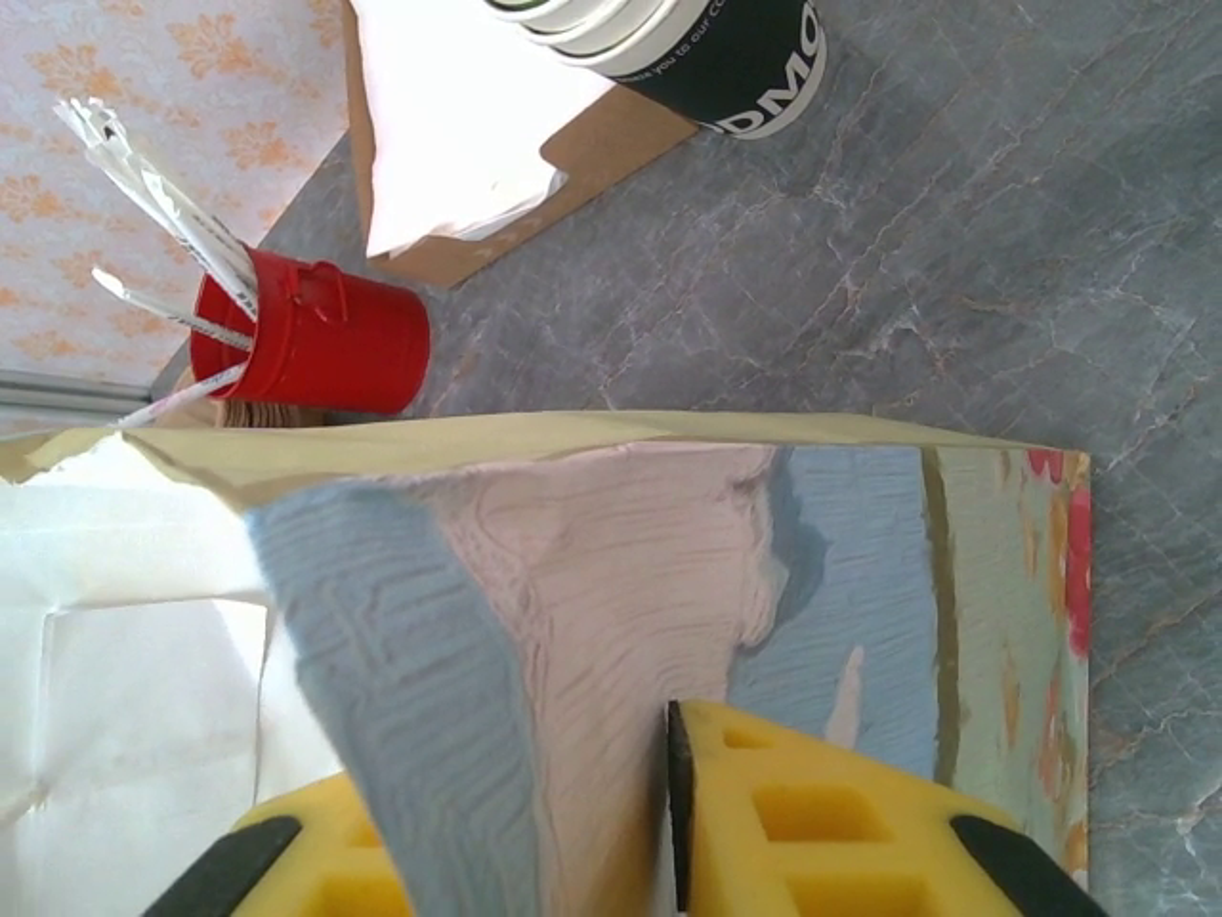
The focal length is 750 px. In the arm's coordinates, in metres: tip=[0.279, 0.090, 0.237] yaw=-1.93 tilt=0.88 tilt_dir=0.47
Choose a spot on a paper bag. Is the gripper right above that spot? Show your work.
Paper bag: pixel (503, 587)
Where the gripper would land: (1044, 598)
Error right in the picture ≈ 0.011 m (measured in the arm's xy plane; from this camera angle, the point appears left of the landing spot)
Error up in the picture ≈ 0.020 m
Picture right, in the arm's axes = (cos(yaw), sin(yaw)) = (cos(-1.93), sin(-1.93)) = (-0.352, -0.936)
Picture up, in the arm's axes = (-sin(yaw), cos(yaw)) = (0.936, -0.352)
Move = error right · picture right + error up · picture up = 0.011 · (-0.352, -0.936) + 0.020 · (0.936, -0.352) = (0.015, -0.017) m
New position = tip + move = (0.279, 0.090) + (0.015, -0.017) = (0.294, 0.073) m
Distance to move = √(0.015² + (-0.017)²) = 0.023 m
Lined up (within 0.02 m)? 0.023 ≥ 0.02, so no
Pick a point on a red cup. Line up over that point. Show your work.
Red cup: pixel (340, 339)
Where the gripper would land: (1044, 598)
Error right in the picture ≈ -0.355 m
Error up in the picture ≈ 0.137 m
Picture right, in the arm's axes = (cos(yaw), sin(yaw)) = (cos(-1.93), sin(-1.93)) = (-0.352, -0.936)
Picture up, in the arm's axes = (-sin(yaw), cos(yaw)) = (0.936, -0.352)
Move = error right · picture right + error up · picture up = -0.355 · (-0.352, -0.936) + 0.137 · (0.936, -0.352) = (0.253, 0.284) m
New position = tip + move = (0.279, 0.090) + (0.253, 0.284) = (0.532, 0.374) m
Distance to move = √(0.253² + 0.284²) = 0.380 m
Lined up already (within 0.02 m)? 0.380 ≥ 0.02, so no
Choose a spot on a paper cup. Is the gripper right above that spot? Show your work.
Paper cup: pixel (736, 65)
Where the gripper would land: (1044, 598)
Error right in the picture ≈ -0.082 m
Error up in the picture ≈ 0.202 m
Picture right, in the arm's axes = (cos(yaw), sin(yaw)) = (cos(-1.93), sin(-1.93)) = (-0.352, -0.936)
Picture up, in the arm's axes = (-sin(yaw), cos(yaw)) = (0.936, -0.352)
Move = error right · picture right + error up · picture up = -0.082 · (-0.352, -0.936) + 0.202 · (0.936, -0.352) = (0.218, 0.006) m
New position = tip + move = (0.279, 0.090) + (0.218, 0.006) = (0.497, 0.096) m
Distance to move = √(0.218² + 0.006²) = 0.218 m
Lined up (within 0.02 m)? 0.218 ≥ 0.02, so no
